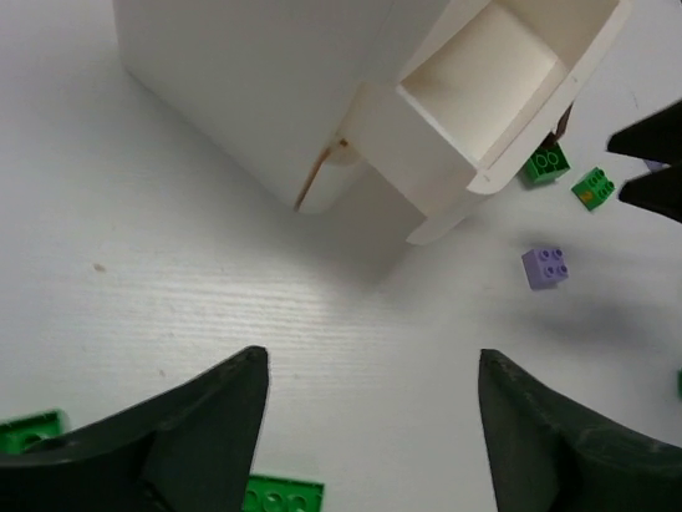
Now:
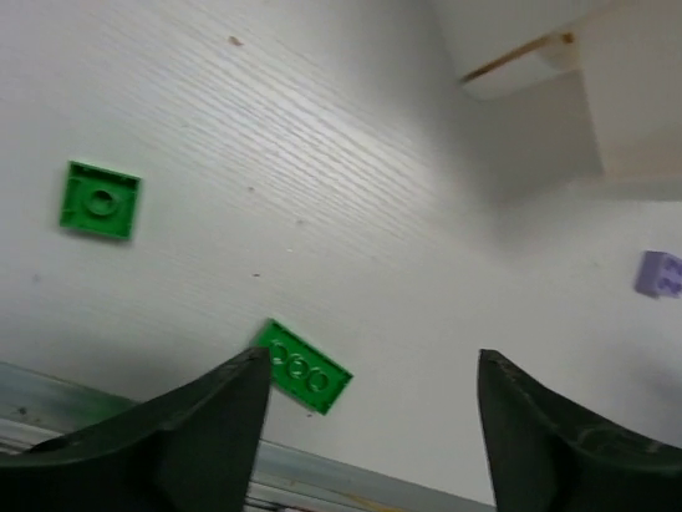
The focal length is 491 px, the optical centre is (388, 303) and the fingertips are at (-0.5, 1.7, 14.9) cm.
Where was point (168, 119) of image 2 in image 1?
[66, 352]
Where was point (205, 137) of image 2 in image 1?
[105, 351]
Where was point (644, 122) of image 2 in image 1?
[421, 169]
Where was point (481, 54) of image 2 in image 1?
[295, 183]
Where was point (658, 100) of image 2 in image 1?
[419, 149]
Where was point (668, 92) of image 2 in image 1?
[420, 141]
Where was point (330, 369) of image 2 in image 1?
[301, 489]
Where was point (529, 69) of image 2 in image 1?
[331, 175]
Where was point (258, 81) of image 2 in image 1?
[130, 287]
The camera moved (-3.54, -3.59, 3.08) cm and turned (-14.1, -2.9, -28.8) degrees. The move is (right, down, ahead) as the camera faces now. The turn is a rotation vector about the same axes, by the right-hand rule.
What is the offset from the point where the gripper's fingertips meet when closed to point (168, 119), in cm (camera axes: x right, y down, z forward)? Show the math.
In image 1: (66, 352)
Lens distortion: small
Without the rotation = (66, 352) rotated by (14.1, 2.9, 28.8) degrees = (132, 77)
Disparity in y = 77 - 119 = -42 px
Pixels from centre = 77 - 303 = -226 px
Depth = (focal length * move down - pixels from centre * move ahead) / disparity = (491 * (-3.59) - (-226) * 3.08) / (-42) = (-1762.69 - (-696.08)) / (-42) = -1066.61 / (-42) = 25.4 cm
Right of the camera ≈ -11.6 cm
Down from the camera ≈ -9.7 cm
From the fingertips = (right, down, depth) - fingertips = (-11.6, -9.7, 25.4) - (-0.5, 1.7, 14.9) = (-11.1, -11.4, 10.5) cm
Is that point where the fingertips would close? no
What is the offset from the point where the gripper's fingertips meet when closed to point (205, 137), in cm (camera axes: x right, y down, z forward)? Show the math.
In image 1: (105, 351)
Lens distortion: small
Without the rotation = (105, 351) rotated by (14.1, 2.9, 28.8) degrees = (168, 96)
Disparity in y = 96 - 137 = -41 px
Pixels from centre = 96 - 303 = -207 px
Depth = (focal length * move down - pixels from centre * move ahead) / disparity = (491 * (-3.59) - (-207) * 3.08) / (-41) = (-1762.69 - (-637.56)) / (-41) = -1125.13 / (-41) = 27.4 cm
Right of the camera = (x - centre x) * depth / focal length = (205 - 388) * 27.4 / 491 = -10.2 cm
Down from the camera = (y - centre y) * depth / focal length = (137 - 303) * 27.4 / 491 = -9.3 cm
From the fingertips = (right, down, depth) - fingertips = (-10.2, -9.3, 27.4) - (-0.5, 1.7, 14.9) = (-9.7, -11.0, 12.5) cm
Is that point where the fingertips would close? no
